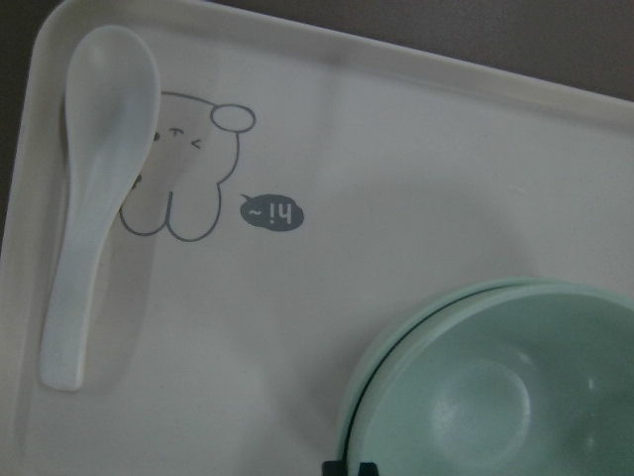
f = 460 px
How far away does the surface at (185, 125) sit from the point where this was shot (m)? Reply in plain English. The surface at (185, 125) has a depth from the camera of 0.20 meters.
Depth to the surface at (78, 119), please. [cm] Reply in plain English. The camera is separated from the surface at (78, 119) by 18 centimeters.
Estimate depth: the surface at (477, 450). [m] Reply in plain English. Measured from the camera, the surface at (477, 450) is 0.20 meters away.
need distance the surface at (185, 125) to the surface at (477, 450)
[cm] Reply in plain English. The 3D distance between the surface at (185, 125) and the surface at (477, 450) comes to 19 centimeters.
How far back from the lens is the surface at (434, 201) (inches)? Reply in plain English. In camera coordinates, the surface at (434, 201) has a depth of 9 inches.
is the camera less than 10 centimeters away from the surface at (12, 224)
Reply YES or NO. NO
